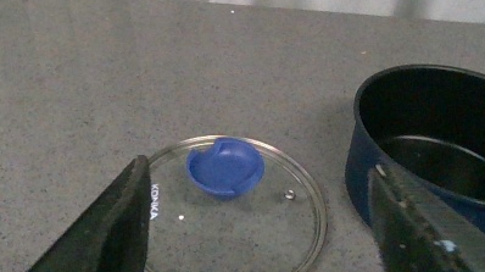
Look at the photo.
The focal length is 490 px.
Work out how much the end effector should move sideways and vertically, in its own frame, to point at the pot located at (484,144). Right by 9.6 inches / down by 8.3 inches
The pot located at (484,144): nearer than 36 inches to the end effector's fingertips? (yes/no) Yes
